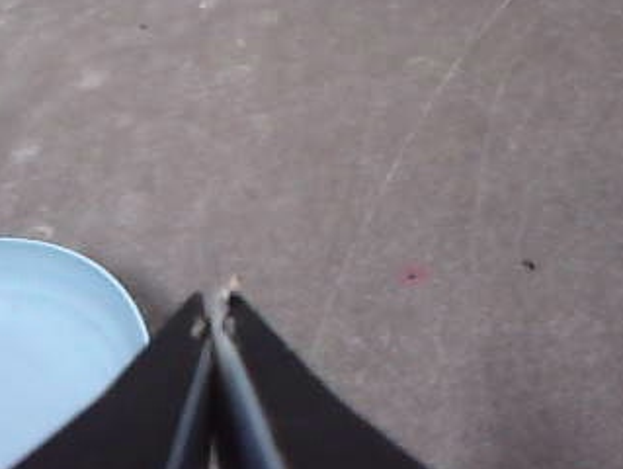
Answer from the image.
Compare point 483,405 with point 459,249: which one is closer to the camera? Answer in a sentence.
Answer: The nearer to the camera, of point 483,405 and point 459,249, is point 483,405.
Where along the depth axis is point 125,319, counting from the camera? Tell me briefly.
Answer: The z-distance from the camera to point 125,319 is 28.8 centimetres.
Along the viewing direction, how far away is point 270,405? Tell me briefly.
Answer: The depth at point 270,405 is 9.6 centimetres.
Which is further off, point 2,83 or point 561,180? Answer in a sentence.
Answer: Of point 2,83 and point 561,180, the camera is farther from point 2,83.
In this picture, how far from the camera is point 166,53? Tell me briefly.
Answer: The picture puts point 166,53 at a depth of 46.0 centimetres.
